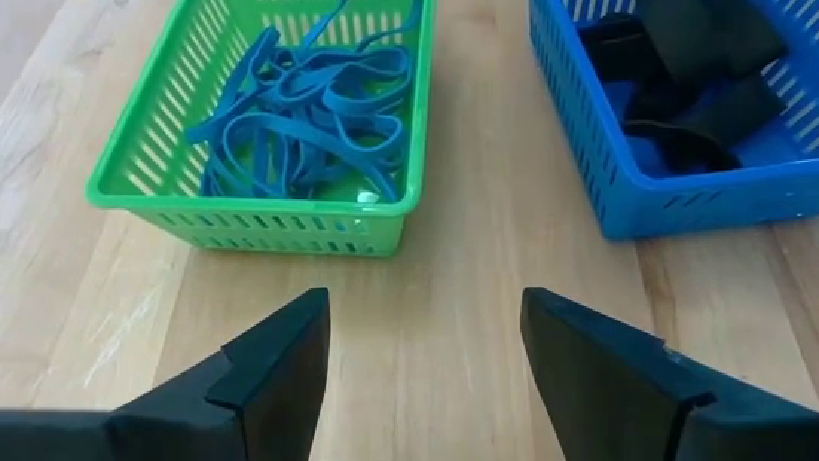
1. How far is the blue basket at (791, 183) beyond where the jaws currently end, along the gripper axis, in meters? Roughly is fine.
0.05 m ahead.
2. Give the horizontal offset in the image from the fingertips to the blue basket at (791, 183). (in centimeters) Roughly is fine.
Best guess: 12 cm to the right.
